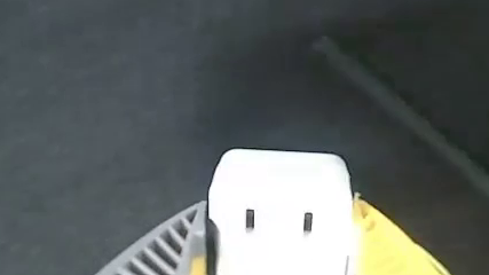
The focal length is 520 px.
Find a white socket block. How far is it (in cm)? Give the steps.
Location: (281, 205)
Endpoints: (218, 263), (347, 263)
Span in pixels = 347 − 218 = 129 px
Actual span ≈ 2.8 cm
Distance from the camera = focal length × actual span ÷ span in pixels = 520 × 2.8 ÷ 129 = 11.3 cm
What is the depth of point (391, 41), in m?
0.115
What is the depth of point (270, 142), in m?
0.124
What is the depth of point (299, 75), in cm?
11.9
